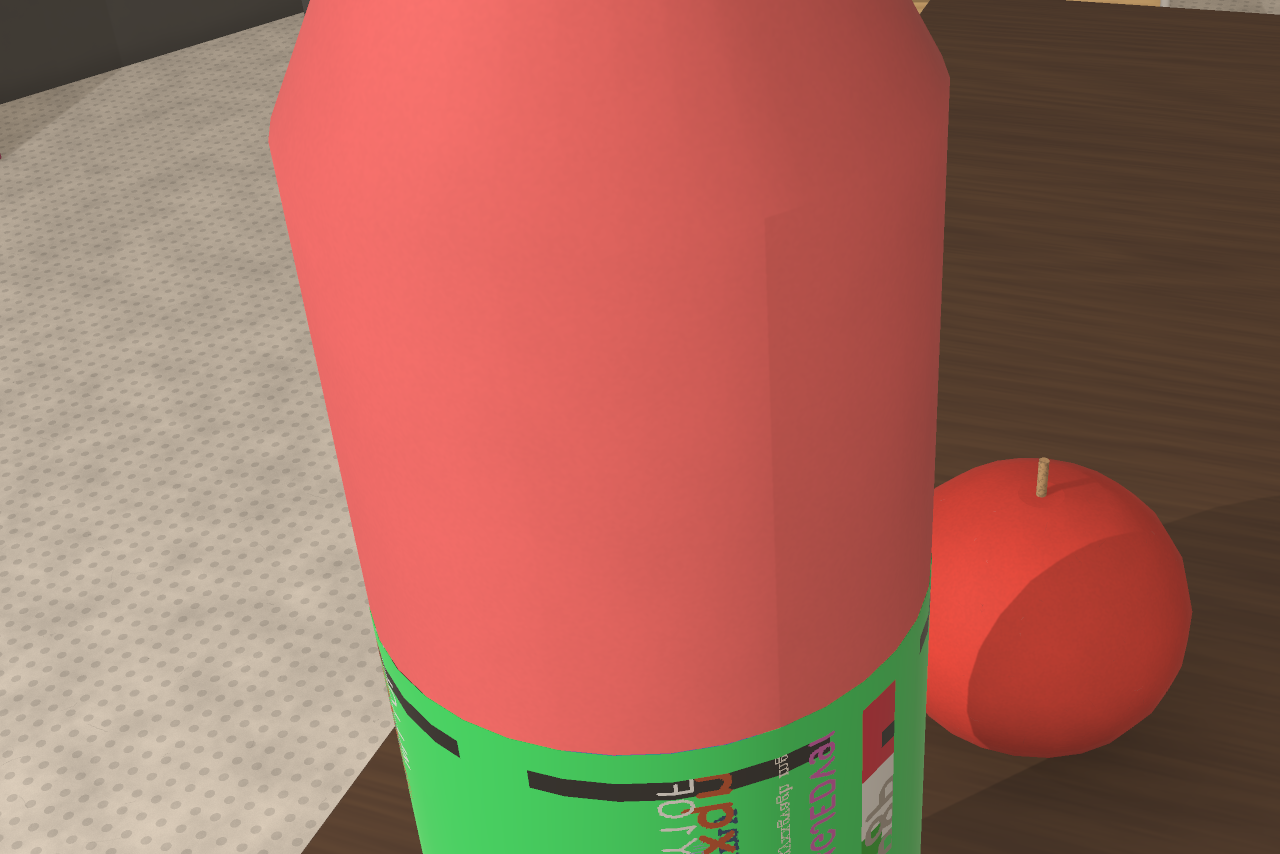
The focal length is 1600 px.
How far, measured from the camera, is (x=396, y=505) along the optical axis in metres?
0.208

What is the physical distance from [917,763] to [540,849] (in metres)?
0.064

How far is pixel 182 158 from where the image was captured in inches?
94.41

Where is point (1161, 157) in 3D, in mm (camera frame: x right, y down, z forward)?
(229, -118, 703)

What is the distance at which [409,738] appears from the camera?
0.244 metres

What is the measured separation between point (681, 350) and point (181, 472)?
1.607 m

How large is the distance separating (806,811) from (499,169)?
10.8 centimetres

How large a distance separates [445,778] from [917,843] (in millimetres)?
84

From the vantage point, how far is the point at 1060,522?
38.5 cm

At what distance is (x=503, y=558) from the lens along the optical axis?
7.92 inches

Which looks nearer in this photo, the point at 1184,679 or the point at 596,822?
the point at 596,822

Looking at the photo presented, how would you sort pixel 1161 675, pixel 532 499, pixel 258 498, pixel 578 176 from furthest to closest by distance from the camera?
pixel 258 498 → pixel 1161 675 → pixel 532 499 → pixel 578 176

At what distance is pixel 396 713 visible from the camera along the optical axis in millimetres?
247

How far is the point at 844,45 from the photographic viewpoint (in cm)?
18.1

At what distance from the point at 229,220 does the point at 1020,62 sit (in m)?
1.602

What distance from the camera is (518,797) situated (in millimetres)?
227

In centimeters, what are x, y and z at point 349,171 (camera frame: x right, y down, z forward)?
(-3.3, -2.9, 18.3)

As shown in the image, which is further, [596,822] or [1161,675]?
[1161,675]

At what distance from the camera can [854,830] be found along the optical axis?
0.788 feet

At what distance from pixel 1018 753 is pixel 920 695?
0.163 m

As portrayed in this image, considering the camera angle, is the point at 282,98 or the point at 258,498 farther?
the point at 258,498

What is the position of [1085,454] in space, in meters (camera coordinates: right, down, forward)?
(0.146, 0.009, 0.526)

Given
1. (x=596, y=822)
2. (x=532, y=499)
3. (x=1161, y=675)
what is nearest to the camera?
(x=532, y=499)
